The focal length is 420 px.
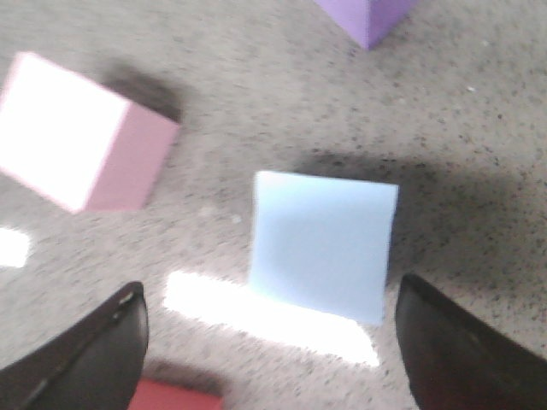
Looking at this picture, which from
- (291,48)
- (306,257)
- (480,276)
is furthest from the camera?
(291,48)

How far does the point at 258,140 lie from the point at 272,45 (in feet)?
0.18

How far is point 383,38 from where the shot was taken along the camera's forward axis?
0.23 metres

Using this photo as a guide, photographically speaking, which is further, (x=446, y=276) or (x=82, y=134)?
(x=446, y=276)

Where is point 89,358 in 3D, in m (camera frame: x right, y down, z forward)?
(-0.035, 0.032, 0.082)

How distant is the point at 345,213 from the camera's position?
0.564 feet

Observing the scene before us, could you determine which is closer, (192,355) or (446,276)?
(446,276)

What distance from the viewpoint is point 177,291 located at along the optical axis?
0.25m

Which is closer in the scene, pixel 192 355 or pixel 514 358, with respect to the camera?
pixel 514 358

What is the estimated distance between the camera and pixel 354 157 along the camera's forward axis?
0.23 m

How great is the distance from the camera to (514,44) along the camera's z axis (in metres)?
0.22

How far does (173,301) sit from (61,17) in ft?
0.62

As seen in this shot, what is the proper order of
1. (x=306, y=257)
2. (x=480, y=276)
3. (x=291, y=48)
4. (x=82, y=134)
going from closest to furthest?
(x=306, y=257)
(x=82, y=134)
(x=480, y=276)
(x=291, y=48)

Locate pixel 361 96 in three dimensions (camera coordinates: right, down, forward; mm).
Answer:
(50, -55, 233)

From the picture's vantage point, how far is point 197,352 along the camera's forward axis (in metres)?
0.25

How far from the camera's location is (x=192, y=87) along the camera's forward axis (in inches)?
9.92

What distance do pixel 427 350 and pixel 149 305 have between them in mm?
195

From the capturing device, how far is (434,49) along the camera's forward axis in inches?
8.91

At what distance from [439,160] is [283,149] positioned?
3.33 inches

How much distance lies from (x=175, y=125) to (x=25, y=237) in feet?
0.41

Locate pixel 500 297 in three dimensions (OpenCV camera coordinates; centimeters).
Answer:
(11.8, 5.3, 21.9)

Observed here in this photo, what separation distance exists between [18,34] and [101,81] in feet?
0.23

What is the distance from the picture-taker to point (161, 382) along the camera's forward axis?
25.2cm
